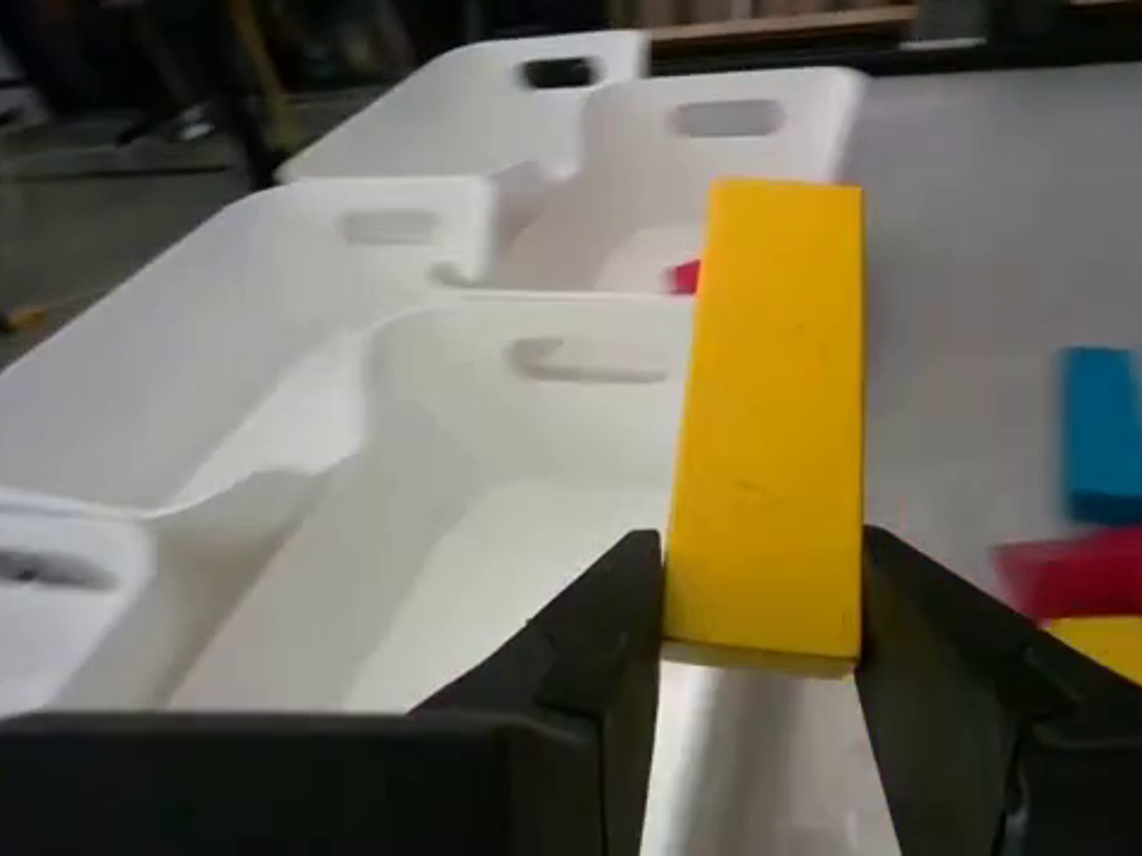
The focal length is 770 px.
The blue block at 1109,474 lies at roughly 0.24 m from the camera.
Relative to the camera, the long yellow block at 764,526 sits at a depth of 0.10 m.
The distance separating the blue block at 1109,474 and the long yellow block at 764,526 is roughly 0.20 m.
